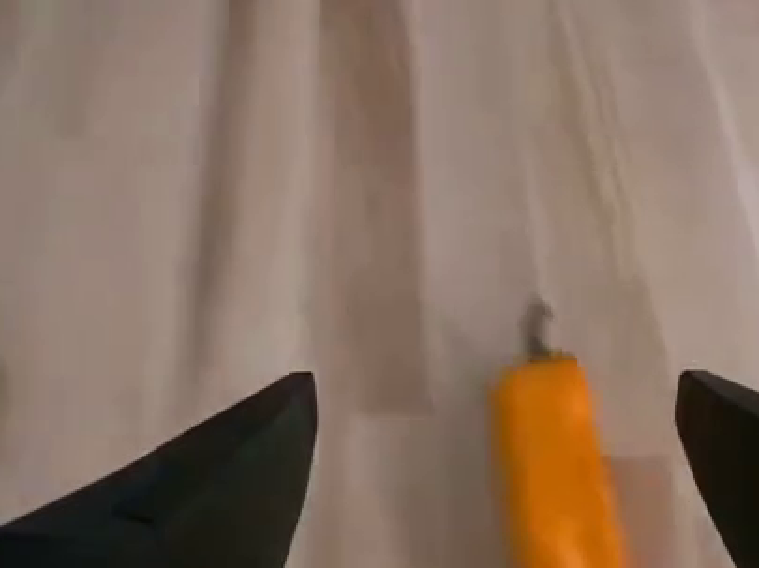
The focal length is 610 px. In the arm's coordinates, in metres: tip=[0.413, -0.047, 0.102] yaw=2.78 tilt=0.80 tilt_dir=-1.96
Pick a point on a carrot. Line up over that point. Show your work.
Carrot: at (561, 490)
Spot straight below the gripper: (472, 481)
Offset right in the image ≈ 0.025 m
Offset up in the image ≈ -0.006 m
Image right, in the arm's axes = (cos(yaw), sin(yaw)) = (cos(2.78), sin(2.78)) = (-0.935, 0.354)
Image up, in the arm's axes = (-sin(yaw), cos(yaw)) = (-0.354, -0.935)
Move = offset right × image right + offset up × image up = 0.025 × (-0.935, 0.354) + (-0.006) × (-0.354, -0.935) = (-0.021, 0.014) m
Goal = tip + move = (0.413, -0.047) + (-0.021, 0.014) = (0.392, -0.033) m
Distance to move = √((-0.021)² + 0.014²) = 0.025 m
Lined up before moving (within 0.02 m)? 0.025 ≥ 0.02, so no
